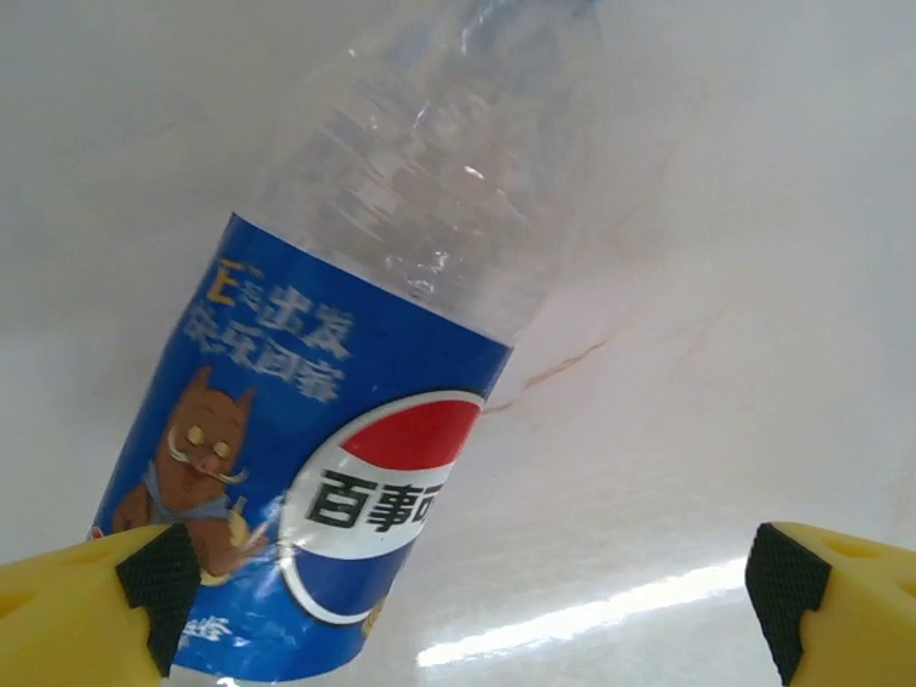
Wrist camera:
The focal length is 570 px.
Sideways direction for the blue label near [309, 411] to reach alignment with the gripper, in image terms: right.
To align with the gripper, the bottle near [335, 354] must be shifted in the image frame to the right.
